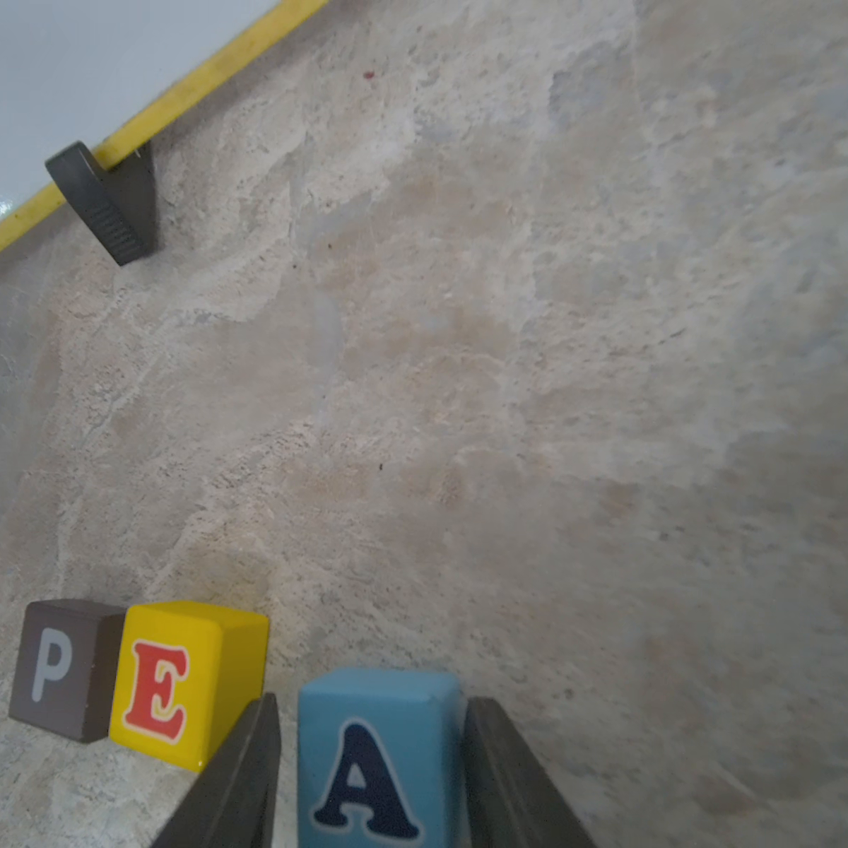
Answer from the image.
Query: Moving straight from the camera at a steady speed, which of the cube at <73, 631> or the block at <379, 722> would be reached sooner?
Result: the block
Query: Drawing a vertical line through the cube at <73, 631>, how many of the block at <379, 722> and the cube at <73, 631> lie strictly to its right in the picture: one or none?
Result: one
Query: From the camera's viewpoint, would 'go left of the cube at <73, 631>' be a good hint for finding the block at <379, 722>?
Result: no
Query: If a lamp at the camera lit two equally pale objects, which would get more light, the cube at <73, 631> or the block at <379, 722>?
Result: the block
